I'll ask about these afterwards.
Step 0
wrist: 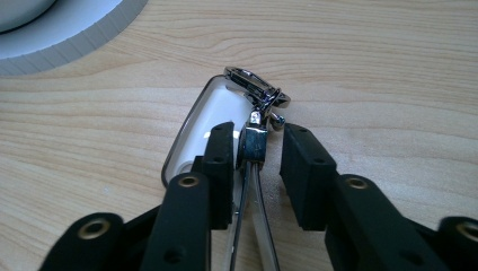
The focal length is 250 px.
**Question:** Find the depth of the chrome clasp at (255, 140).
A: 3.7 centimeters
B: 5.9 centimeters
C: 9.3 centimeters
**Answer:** C

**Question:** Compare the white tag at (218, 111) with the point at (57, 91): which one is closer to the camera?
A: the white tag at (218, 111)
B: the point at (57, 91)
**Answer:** A

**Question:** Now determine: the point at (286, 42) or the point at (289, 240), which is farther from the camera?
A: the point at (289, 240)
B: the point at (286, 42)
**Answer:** B

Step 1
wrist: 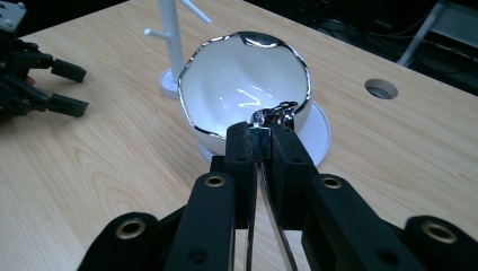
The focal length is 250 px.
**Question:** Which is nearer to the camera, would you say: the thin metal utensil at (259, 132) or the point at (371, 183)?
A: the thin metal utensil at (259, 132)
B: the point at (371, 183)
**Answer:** A

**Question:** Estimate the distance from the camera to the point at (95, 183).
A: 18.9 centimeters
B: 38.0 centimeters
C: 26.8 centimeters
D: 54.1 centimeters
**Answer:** C

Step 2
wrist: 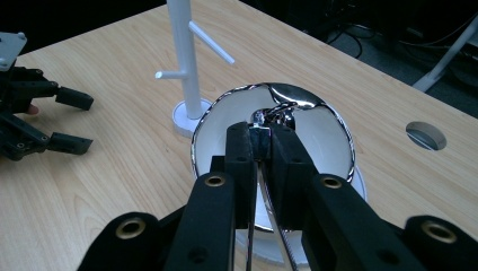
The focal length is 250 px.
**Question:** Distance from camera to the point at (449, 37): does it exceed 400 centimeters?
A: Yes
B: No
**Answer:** B

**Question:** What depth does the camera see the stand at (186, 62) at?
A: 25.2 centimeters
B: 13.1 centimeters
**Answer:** A

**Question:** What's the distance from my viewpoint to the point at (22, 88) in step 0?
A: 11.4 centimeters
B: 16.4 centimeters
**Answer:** B

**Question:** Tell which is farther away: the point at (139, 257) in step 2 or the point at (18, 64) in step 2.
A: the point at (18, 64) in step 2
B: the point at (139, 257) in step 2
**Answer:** A

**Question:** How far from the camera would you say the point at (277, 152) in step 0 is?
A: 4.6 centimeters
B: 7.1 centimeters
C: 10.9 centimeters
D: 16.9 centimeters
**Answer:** C

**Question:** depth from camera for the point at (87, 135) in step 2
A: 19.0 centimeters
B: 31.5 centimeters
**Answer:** B

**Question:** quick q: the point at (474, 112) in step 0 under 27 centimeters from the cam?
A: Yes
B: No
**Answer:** A

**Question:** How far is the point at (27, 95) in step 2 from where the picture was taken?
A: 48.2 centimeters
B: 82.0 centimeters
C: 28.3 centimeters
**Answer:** C

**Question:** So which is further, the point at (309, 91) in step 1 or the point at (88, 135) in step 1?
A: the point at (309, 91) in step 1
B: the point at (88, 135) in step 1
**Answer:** B

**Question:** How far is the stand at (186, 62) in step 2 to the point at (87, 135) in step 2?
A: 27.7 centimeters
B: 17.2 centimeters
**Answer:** B

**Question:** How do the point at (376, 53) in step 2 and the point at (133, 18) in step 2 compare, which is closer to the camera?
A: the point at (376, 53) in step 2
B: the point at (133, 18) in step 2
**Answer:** B

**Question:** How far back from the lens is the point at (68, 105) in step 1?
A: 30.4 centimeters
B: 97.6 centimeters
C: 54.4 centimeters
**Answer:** A

